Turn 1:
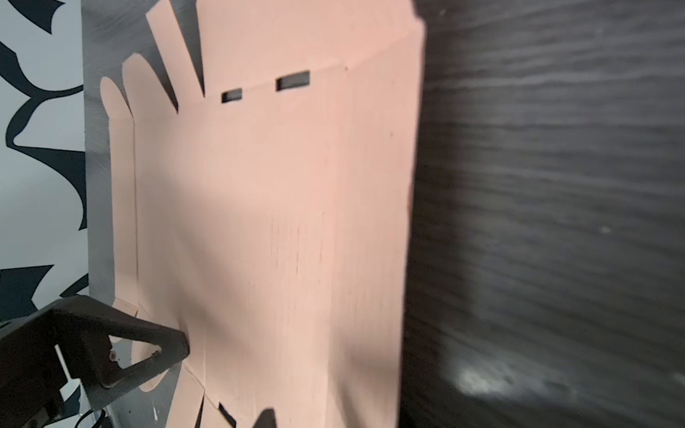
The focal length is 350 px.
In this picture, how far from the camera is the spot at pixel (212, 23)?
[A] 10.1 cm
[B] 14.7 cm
B
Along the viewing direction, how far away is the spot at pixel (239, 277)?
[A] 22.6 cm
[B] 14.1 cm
B
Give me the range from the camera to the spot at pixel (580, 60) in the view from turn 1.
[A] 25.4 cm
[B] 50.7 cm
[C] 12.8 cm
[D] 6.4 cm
D
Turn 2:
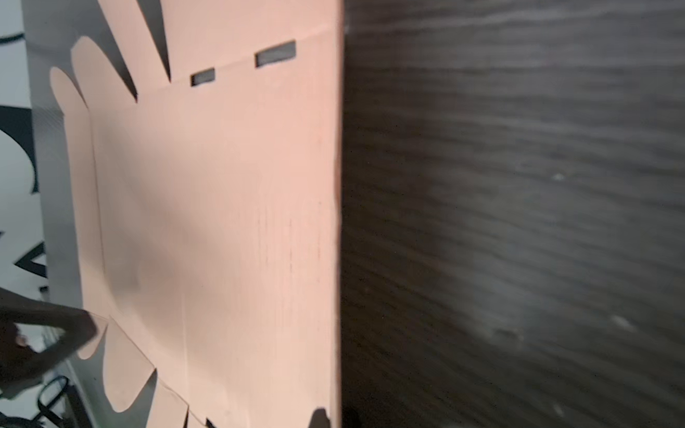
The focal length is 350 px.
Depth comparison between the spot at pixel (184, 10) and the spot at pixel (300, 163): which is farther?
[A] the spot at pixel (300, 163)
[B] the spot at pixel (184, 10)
B
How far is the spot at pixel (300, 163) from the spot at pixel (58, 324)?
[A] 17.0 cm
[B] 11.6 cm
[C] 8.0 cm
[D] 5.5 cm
A
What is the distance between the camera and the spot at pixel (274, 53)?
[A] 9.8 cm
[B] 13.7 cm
A
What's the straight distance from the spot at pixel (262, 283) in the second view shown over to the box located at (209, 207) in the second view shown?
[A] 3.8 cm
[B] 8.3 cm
A
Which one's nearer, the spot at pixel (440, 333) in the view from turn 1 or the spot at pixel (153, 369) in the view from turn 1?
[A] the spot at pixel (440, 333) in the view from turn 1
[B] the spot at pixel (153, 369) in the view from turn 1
A
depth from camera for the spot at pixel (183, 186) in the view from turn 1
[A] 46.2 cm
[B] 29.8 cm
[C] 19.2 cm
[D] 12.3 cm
C
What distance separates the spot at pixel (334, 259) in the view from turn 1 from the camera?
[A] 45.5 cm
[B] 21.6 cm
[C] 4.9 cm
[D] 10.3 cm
D
